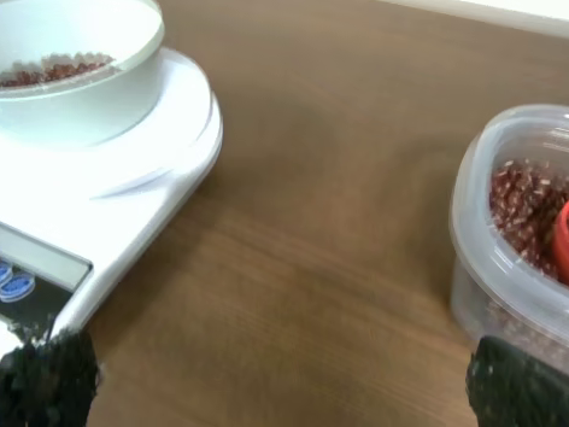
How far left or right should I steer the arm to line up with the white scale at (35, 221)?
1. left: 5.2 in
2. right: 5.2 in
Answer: 1
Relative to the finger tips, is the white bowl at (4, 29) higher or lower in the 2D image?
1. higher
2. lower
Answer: 1
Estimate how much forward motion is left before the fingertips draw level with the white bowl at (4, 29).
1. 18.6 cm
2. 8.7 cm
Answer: 1
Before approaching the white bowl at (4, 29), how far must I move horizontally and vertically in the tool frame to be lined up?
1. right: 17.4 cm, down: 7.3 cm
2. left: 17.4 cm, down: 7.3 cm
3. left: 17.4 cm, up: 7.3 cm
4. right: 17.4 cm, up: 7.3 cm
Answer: 3
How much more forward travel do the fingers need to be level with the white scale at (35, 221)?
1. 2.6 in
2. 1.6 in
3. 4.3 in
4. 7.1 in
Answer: 3
